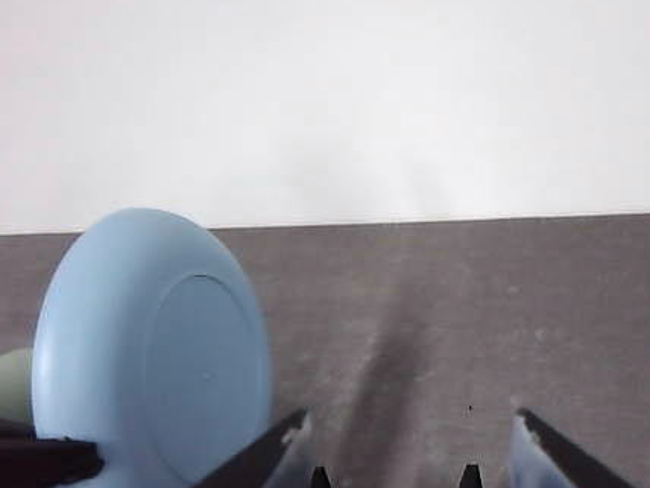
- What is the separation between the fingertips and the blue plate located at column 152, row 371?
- 0.231 m.
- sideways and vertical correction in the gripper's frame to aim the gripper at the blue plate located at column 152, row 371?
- Left: 0.124 m and down: 0.081 m.
